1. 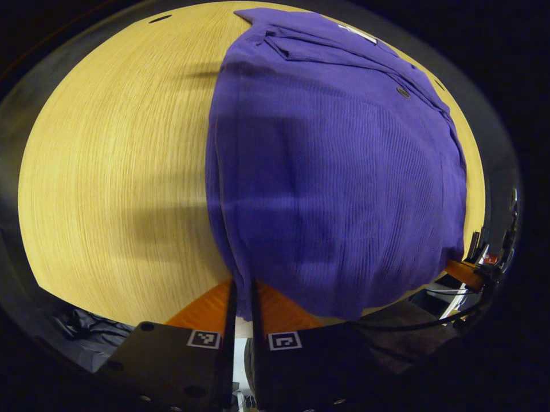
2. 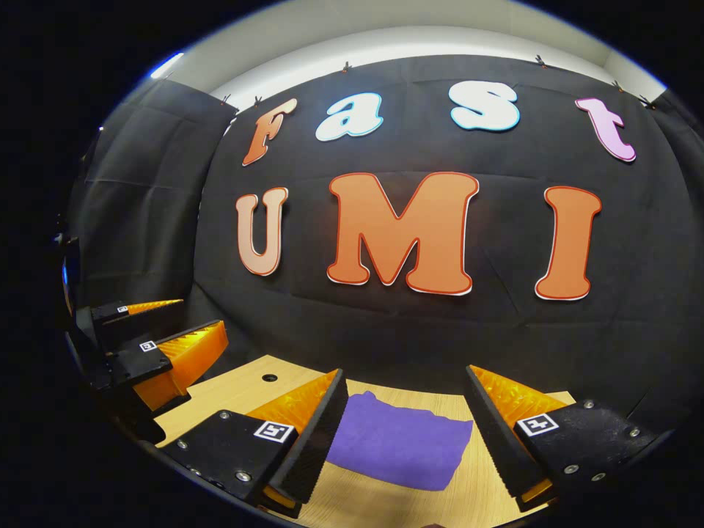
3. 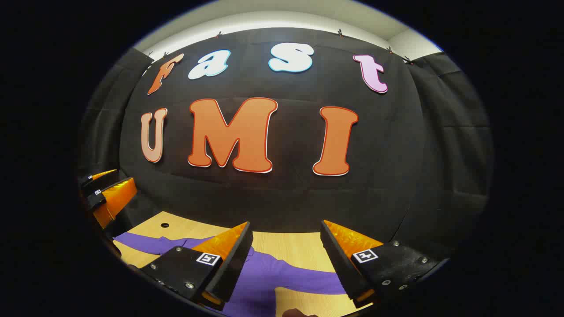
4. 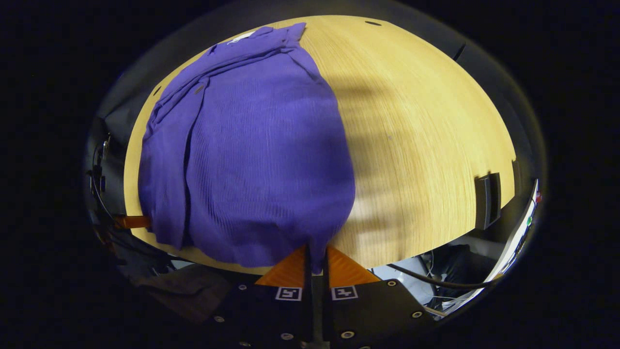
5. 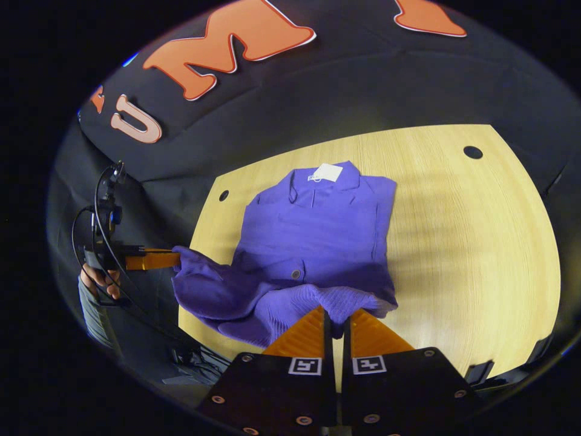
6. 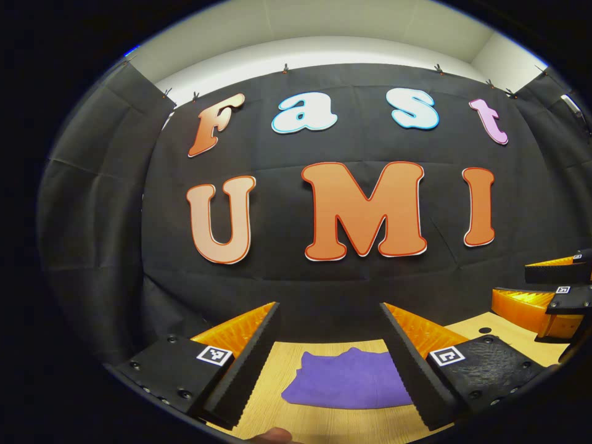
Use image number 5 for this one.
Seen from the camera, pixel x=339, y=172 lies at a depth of 18.3 in.
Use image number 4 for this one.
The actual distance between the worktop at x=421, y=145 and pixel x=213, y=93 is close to 10.8 in.
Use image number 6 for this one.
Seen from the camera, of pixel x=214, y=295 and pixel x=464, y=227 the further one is pixel x=214, y=295.
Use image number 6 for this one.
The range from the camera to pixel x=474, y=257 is 17.4 in.
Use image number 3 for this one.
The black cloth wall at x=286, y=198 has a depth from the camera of 22.5 in.
